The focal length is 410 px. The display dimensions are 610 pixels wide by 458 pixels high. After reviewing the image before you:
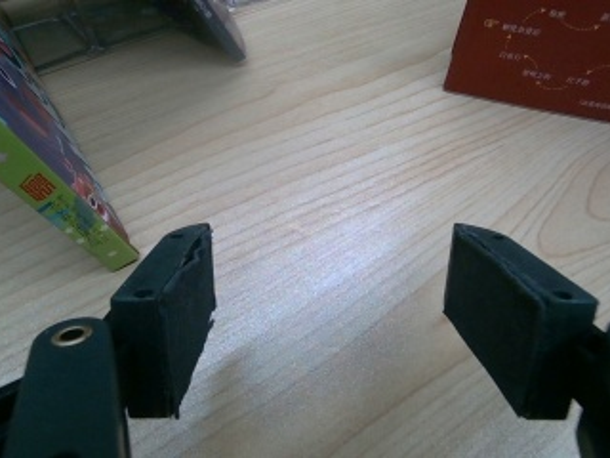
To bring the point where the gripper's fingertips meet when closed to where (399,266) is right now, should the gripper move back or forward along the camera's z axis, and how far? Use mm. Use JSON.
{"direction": "forward", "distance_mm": 24}

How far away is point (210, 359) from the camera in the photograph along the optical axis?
11.4 cm

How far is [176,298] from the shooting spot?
2.76 inches

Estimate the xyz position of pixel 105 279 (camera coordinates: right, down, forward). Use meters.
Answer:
(-0.063, 0.016, 0.128)

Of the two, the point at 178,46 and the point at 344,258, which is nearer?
the point at 344,258

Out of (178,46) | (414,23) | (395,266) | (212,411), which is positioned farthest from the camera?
(414,23)

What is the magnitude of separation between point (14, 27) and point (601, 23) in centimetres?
27.9

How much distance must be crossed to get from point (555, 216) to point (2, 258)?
0.193 metres

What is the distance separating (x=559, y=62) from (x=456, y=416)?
0.155m

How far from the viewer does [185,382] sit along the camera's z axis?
74mm

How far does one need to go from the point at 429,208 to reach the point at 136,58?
6.47 inches

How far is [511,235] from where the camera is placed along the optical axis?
14.7 cm

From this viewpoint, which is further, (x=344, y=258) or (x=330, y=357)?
(x=344, y=258)

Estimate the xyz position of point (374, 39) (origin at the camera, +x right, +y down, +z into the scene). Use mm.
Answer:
(38, -105, 230)

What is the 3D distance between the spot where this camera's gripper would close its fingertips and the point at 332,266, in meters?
0.024

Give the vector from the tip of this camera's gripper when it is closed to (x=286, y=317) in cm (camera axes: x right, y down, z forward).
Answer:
(-1.2, 2.0, 1.0)

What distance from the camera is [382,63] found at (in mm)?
214

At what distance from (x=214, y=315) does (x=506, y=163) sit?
0.429ft

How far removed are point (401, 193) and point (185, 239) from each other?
95 mm

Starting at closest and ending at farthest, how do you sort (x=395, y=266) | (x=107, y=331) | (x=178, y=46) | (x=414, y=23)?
(x=107, y=331)
(x=395, y=266)
(x=178, y=46)
(x=414, y=23)

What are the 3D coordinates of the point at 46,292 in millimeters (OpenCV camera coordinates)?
(-80, 20, 124)

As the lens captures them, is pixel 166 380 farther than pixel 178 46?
No

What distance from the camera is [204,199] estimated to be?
15.1 cm

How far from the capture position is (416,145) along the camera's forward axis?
175 millimetres

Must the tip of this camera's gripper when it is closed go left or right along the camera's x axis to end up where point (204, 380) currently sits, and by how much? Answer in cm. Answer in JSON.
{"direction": "left", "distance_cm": 3.4}

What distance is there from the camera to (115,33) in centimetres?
21.5

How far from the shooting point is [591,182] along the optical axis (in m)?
0.167
